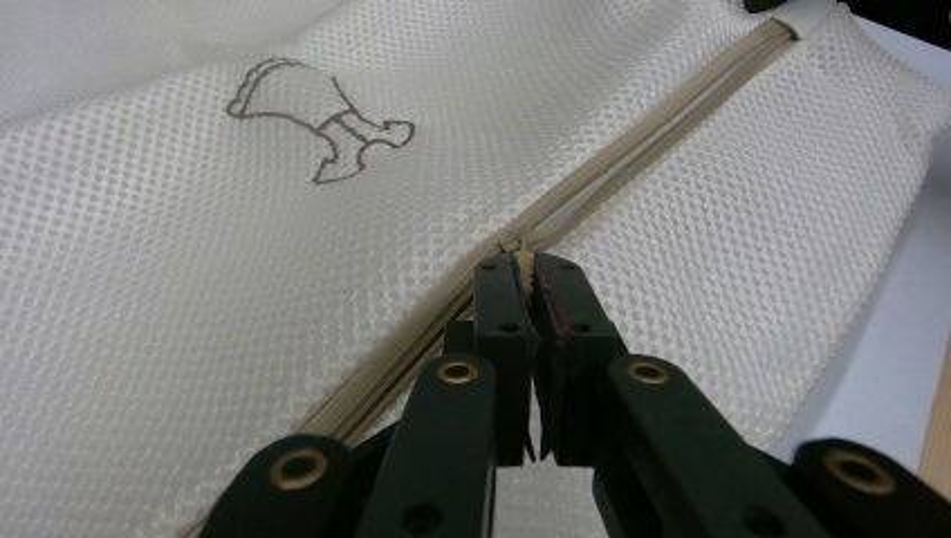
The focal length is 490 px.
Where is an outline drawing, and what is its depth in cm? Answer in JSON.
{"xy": [319, 119], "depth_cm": 22.0}
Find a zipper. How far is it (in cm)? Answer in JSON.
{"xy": [662, 128], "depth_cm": 17.9}
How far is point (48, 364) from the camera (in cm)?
15.6
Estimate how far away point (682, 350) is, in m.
0.149
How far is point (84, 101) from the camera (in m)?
0.193
